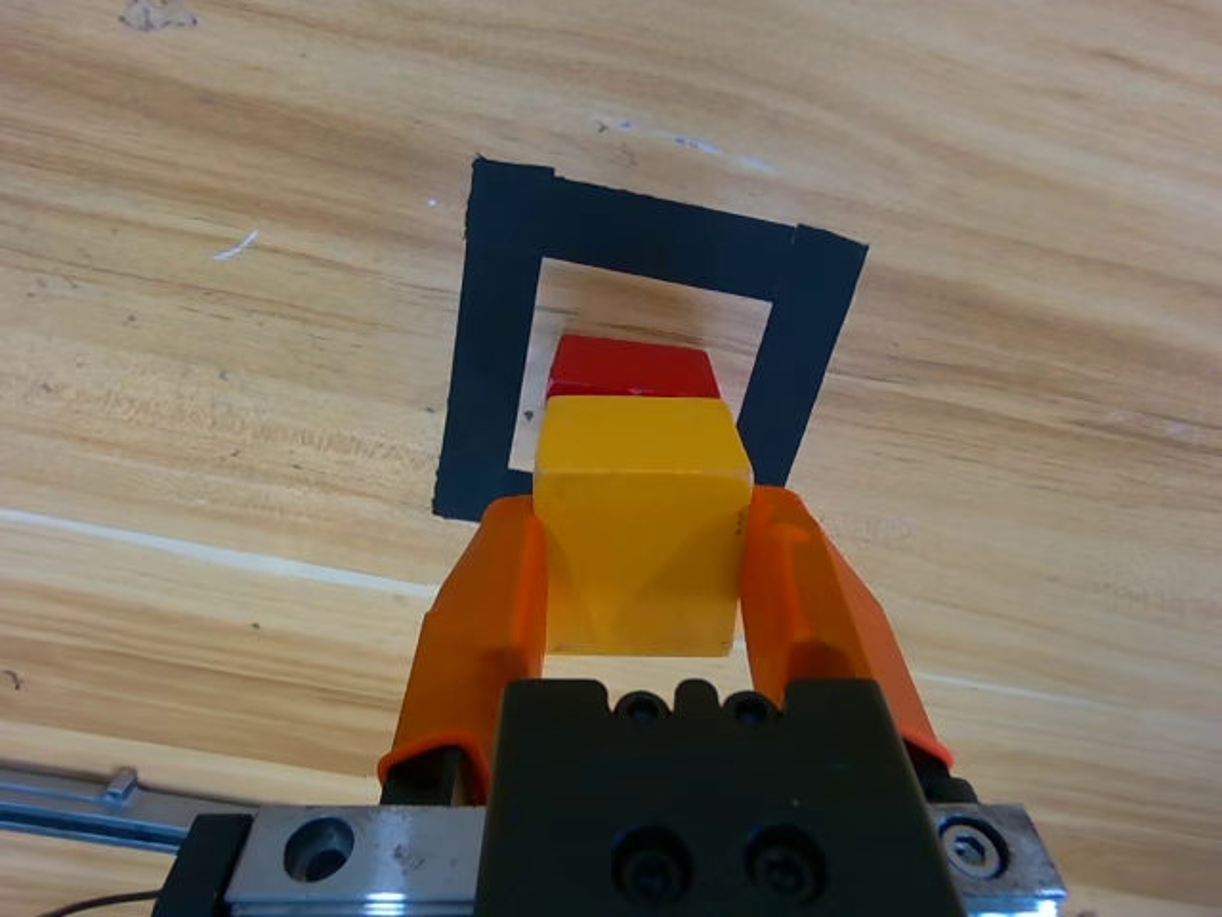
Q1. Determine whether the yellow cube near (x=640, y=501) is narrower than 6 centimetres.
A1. yes

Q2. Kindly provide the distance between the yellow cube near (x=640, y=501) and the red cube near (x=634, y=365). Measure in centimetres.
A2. 6

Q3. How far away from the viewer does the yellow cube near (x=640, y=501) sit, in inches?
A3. 5

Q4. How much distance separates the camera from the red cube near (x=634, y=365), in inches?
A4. 7

